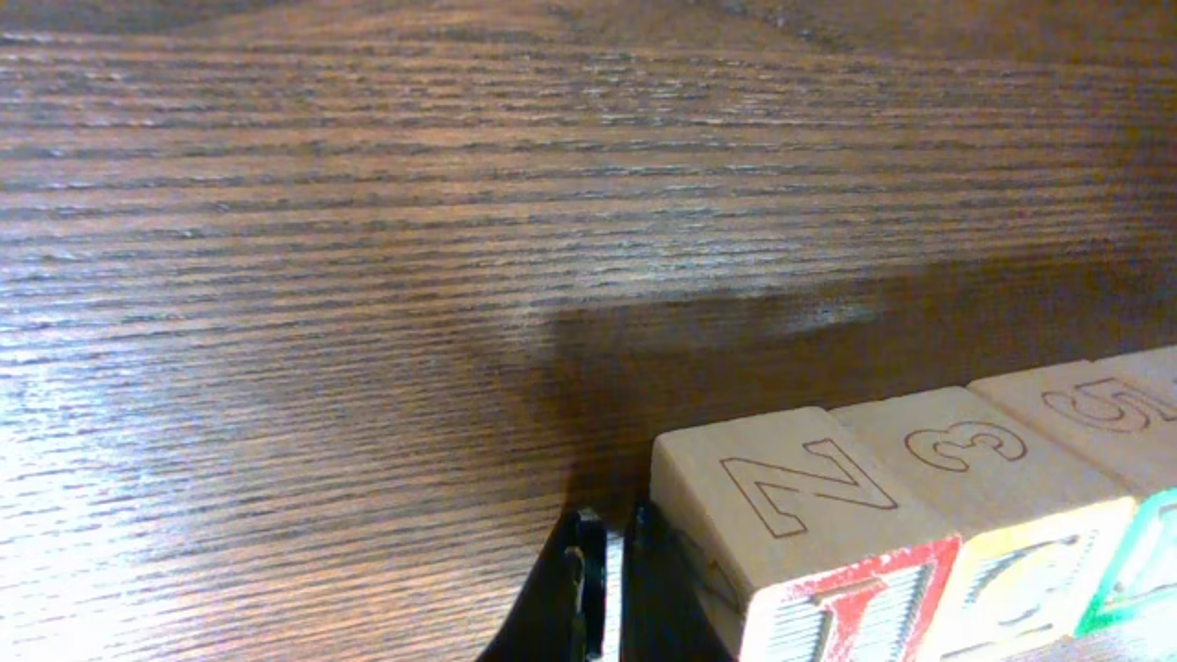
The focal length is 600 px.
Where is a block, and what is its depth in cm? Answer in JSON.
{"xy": [822, 548], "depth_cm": 7.2}
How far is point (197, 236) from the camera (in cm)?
6.4
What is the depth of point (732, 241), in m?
0.08
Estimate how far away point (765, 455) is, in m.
0.09
